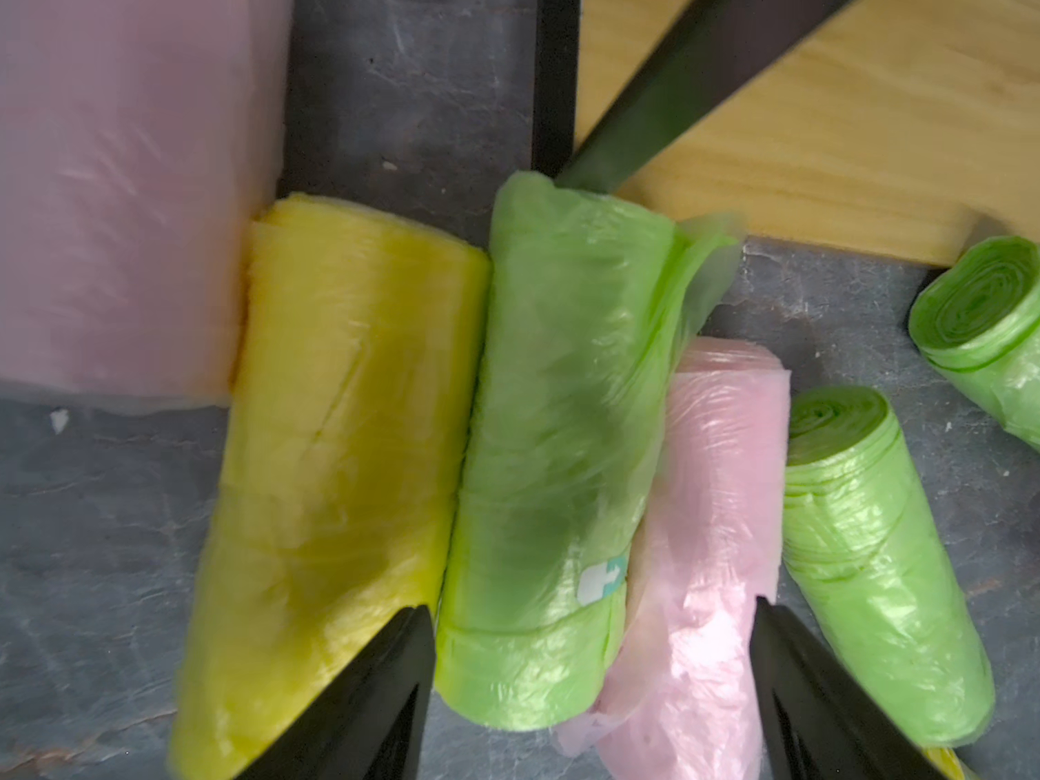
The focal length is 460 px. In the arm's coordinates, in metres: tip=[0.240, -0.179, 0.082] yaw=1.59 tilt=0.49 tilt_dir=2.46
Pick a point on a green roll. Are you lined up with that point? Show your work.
Green roll: pixel (556, 441)
Spot straight below the gripper: (555, 578)
Gap right in the image ≈ 0.001 m
Gap up in the image ≈ 0.034 m
Image right, in the arm's axes = (cos(yaw), sin(yaw)) = (cos(1.59), sin(1.59)) = (-0.019, 1.000)
Image up, in the arm's axes = (-sin(yaw), cos(yaw)) = (-1.000, -0.019)
Move = gap right × image right + gap up × image up = 0.001 × (-0.019, 1.000) + 0.034 × (-1.000, -0.019) = (-0.034, 0.000) m
Target = tip + move = (0.240, -0.179) + (-0.034, 0.000) = (0.206, -0.179) m
Distance to move = √((-0.034)² + 0.000²) = 0.034 m
Lined up (within 0.02 m)? 0.034 ≥ 0.02, so no
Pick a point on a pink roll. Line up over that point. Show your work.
Pink roll: pixel (706, 548)
Spot straight below the gripper: (555, 578)
Gap right in the image ≈ 0.046 m
Gap up in the image ≈ 0.000 m
Image right, in the arm's axes = (cos(yaw), sin(yaw)) = (cos(1.59), sin(1.59)) = (-0.019, 1.000)
Image up, in the arm's axes = (-sin(yaw), cos(yaw)) = (-1.000, -0.019)
Move = gap right × image right + gap up × image up = 0.046 × (-0.019, 1.000) + 0.000 × (-1.000, -0.019) = (-0.001, 0.046) m
Target = tip + move = (0.240, -0.179) + (-0.001, 0.046) = (0.239, -0.133) m
Distance to move = √((-0.001)² + 0.046²) = 0.046 m
Lined up before moving (within 0.02 m)? 0.046 ≥ 0.02, so no
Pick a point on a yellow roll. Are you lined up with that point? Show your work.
Yellow roll: pixel (340, 441)
Spot straight below the gripper: (555, 578)
Gap right in the image ≈ -0.047 m
Gap up in the image ≈ 0.037 m
Image right, in the arm's axes = (cos(yaw), sin(yaw)) = (cos(1.59), sin(1.59)) = (-0.019, 1.000)
Image up, in the arm's axes = (-sin(yaw), cos(yaw)) = (-1.000, -0.019)
Move = gap right × image right + gap up × image up = -0.047 × (-0.019, 1.000) + 0.037 × (-1.000, -0.019) = (-0.036, -0.048) m
Target = tip + move = (0.240, -0.179) + (-0.036, -0.048) = (0.204, -0.227) m
Distance to move = √((-0.036)² + (-0.048)²) = 0.060 m
Lined up (within 0.02 m)? 0.060 ≥ 0.02, so no
